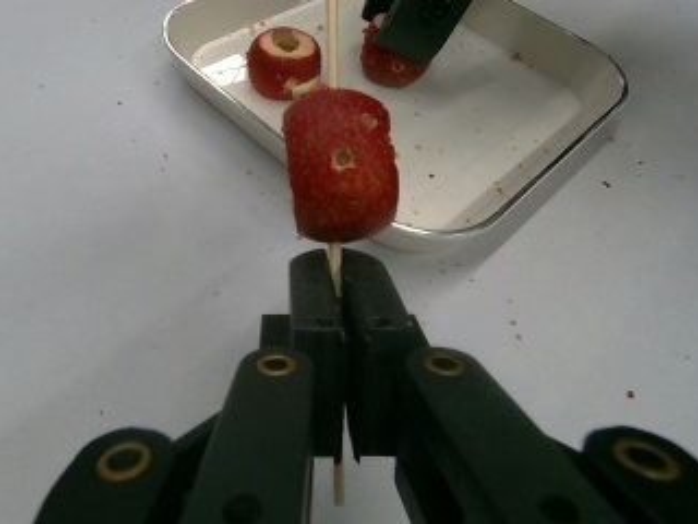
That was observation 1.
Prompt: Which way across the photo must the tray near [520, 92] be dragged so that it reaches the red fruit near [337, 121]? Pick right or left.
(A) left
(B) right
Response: (A)

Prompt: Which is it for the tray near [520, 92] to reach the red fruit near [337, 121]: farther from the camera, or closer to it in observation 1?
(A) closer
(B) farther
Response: (A)

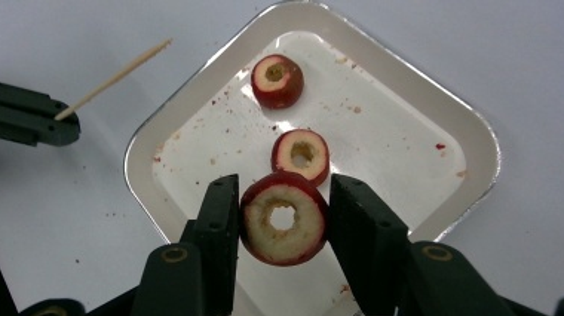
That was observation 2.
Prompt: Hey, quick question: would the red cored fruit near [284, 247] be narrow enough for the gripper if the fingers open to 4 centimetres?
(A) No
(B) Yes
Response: (B)

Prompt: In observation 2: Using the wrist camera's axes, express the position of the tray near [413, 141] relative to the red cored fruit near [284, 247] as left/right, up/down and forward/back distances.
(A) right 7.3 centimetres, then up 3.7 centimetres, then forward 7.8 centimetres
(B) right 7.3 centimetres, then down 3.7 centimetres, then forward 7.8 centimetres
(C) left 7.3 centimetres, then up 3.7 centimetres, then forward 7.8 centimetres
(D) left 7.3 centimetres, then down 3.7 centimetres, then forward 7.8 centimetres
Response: (A)

